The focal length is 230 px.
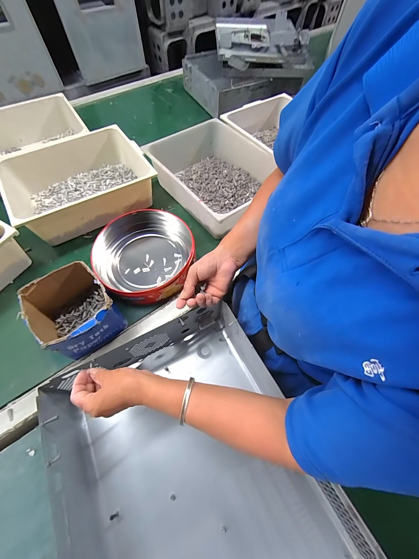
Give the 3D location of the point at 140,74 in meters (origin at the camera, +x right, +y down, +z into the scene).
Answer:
(-0.334, -0.995, 1.106)

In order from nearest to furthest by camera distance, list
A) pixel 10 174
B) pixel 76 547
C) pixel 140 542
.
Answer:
pixel 76 547
pixel 140 542
pixel 10 174

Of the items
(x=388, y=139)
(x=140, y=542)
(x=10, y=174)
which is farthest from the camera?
(x=10, y=174)

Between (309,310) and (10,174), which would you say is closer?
(309,310)

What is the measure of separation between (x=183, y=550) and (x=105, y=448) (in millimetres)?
187

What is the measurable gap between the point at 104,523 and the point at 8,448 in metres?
0.215

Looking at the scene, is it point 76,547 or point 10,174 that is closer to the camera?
point 76,547

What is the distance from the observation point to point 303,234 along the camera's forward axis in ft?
0.726

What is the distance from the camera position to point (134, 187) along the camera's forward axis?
596 millimetres

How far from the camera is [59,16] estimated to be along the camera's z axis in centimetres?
88.3

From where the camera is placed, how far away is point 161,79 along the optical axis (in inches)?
43.28

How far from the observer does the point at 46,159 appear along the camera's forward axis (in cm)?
67.2

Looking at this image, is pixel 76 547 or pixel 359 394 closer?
pixel 359 394

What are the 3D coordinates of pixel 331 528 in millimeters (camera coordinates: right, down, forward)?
(185, 376, 344)

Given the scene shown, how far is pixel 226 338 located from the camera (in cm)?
49.3

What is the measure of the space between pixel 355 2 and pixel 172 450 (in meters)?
1.684

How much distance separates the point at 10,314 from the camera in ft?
1.739

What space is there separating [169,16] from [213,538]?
1.669m

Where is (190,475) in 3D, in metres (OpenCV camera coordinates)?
(-0.031, 0.328, 0.380)

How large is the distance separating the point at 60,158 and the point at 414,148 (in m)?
0.846

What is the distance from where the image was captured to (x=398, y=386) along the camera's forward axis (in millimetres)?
151

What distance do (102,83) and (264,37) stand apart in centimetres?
73.5

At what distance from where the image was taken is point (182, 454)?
1.296 ft
